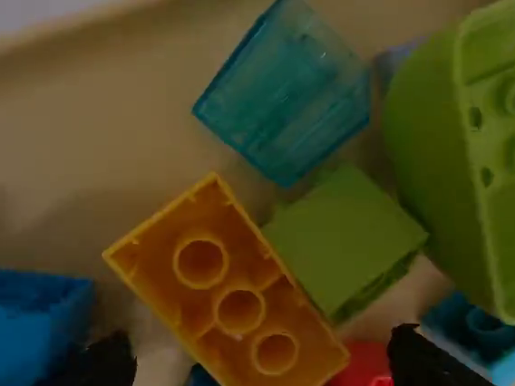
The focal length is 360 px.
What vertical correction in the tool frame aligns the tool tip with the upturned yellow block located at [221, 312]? up: 0.011 m
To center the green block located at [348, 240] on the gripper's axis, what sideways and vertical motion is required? right: 0.022 m, up: 0.027 m
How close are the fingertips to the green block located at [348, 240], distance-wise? ~0.037 m
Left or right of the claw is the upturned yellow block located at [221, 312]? left
